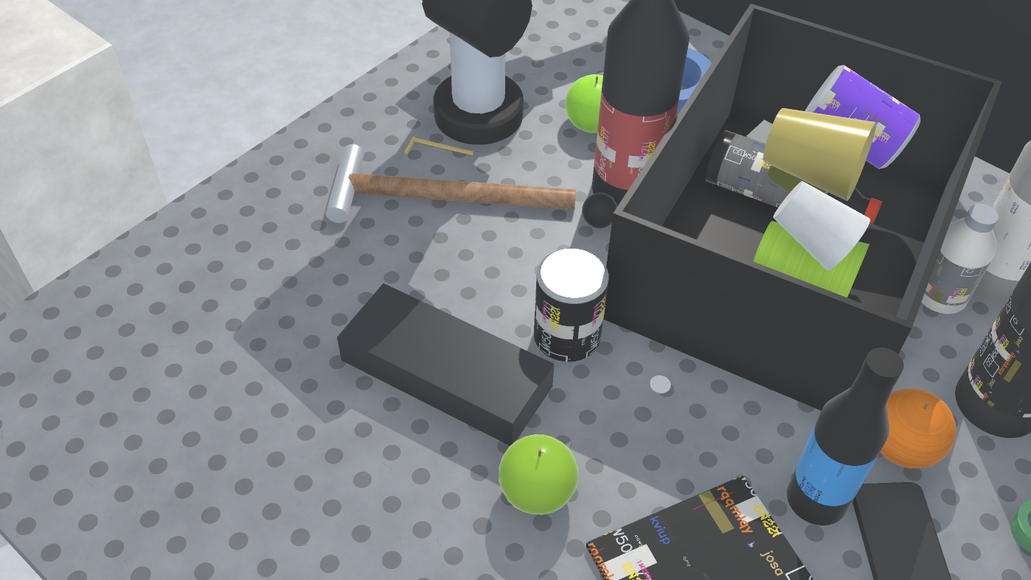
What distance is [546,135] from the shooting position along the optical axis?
1.361 m

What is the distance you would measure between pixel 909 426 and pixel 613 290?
0.327 m

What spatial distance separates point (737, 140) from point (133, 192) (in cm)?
92.4

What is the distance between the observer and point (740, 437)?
107.6 cm

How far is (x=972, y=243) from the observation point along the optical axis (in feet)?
3.633

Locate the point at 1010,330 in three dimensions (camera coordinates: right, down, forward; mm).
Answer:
(471, 38, 995)

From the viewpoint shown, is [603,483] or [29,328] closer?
[603,483]

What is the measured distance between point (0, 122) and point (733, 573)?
42.19 inches

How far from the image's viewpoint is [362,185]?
1.269 meters

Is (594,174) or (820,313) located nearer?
(820,313)

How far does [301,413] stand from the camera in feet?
3.561

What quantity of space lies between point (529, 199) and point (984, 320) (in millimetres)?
538

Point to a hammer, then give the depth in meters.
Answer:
(432, 189), 1.265 meters

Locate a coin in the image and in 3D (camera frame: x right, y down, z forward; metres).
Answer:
(660, 384), at (0.154, 0.101, 1.113)

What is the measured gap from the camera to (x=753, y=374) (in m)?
1.110

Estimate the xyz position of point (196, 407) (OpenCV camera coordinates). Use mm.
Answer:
(-332, 122, 1088)

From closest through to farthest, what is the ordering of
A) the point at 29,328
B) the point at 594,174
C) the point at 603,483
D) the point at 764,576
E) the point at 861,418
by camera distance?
the point at 861,418, the point at 764,576, the point at 603,483, the point at 29,328, the point at 594,174

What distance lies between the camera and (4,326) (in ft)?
3.774

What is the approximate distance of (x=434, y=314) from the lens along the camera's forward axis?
111.5cm
